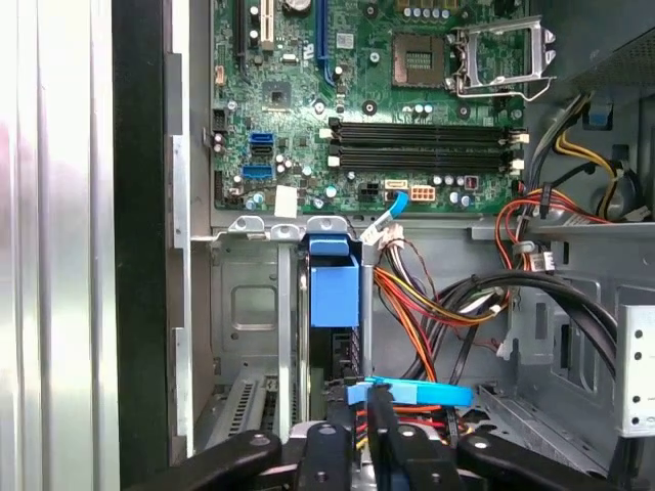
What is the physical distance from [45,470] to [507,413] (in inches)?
14.31

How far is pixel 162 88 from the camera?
6.04 inches

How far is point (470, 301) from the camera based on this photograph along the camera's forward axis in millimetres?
321

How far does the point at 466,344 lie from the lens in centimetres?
33.0

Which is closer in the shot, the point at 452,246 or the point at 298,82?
the point at 298,82

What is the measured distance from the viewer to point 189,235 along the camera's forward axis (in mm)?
163

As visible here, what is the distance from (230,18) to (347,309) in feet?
0.82

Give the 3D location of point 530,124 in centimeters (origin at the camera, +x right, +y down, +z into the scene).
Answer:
(16.9, -10.5, 33.3)

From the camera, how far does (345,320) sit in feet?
0.58

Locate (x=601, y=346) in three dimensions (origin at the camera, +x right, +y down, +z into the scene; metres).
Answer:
(0.149, 0.052, 0.217)

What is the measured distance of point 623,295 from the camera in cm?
22.4

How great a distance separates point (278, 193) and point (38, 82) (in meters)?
0.22

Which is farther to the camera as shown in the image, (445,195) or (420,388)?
(445,195)

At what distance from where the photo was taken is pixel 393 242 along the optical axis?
31.4cm

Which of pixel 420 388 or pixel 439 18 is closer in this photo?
pixel 420 388

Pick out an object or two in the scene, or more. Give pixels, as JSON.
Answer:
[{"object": "flat blue cable", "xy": [415, 391]}]

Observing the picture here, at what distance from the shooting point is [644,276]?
0.689ft

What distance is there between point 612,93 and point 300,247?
11.57 inches
